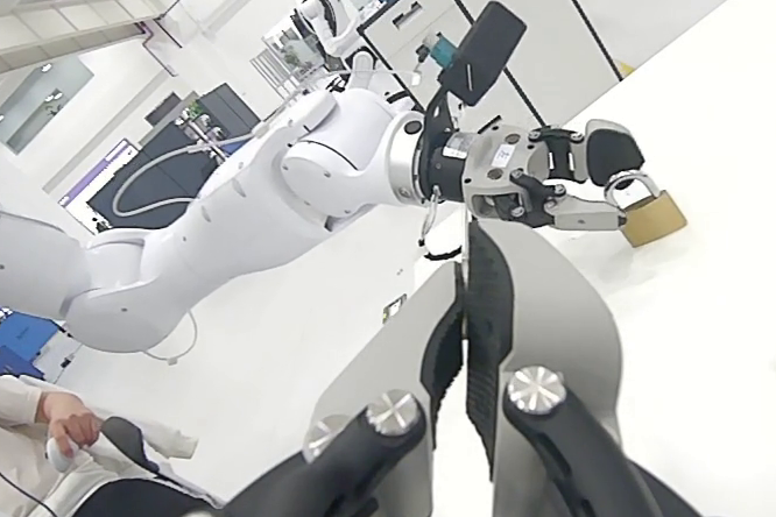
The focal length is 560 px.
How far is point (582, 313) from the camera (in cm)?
10.8
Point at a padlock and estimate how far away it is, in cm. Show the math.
Pixel: (655, 215)
Edge pixels: (627, 172), (660, 236)
Size in pixels = √((660 - 627)² + (236 - 172)²) = 72 px
True size ≈ 5.5 cm
Distance from the camera = focal length · true size / size in pixels = 560 · 5.5 / 72 = 42.8 cm
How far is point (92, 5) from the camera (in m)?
5.888
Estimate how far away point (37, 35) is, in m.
5.448
